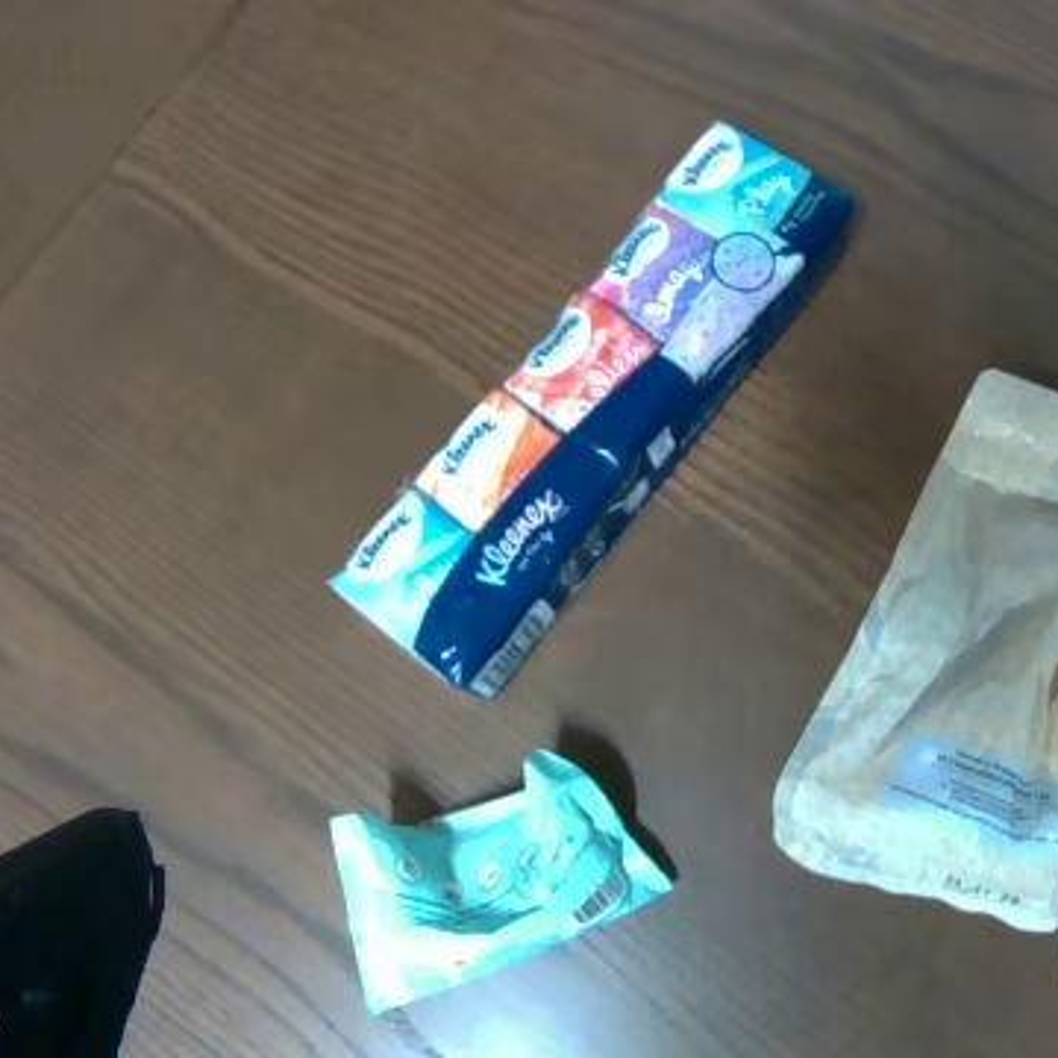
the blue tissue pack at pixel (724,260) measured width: 8 centimeters.
